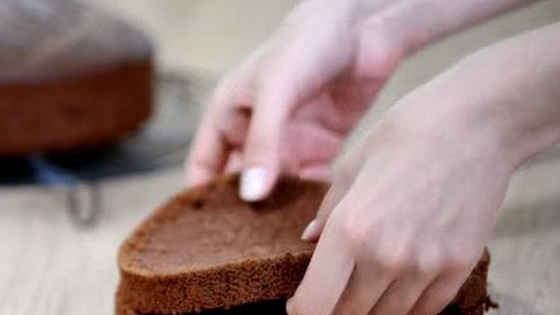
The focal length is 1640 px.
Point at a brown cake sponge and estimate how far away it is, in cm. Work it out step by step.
Pixel: (230, 251)
Edges: (120, 254), (487, 254)
Size in the image = 487 - 120 = 367 px
Physical size ≈ 17.3 cm
Distance = focal length * physical size / size in the image = 1640 * 17.3 / 367 = 77.3 cm
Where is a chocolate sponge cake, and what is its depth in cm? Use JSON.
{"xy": [245, 291], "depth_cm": 73.6}
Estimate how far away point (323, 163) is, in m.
0.91
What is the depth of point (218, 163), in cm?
87.8
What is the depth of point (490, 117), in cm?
68.2
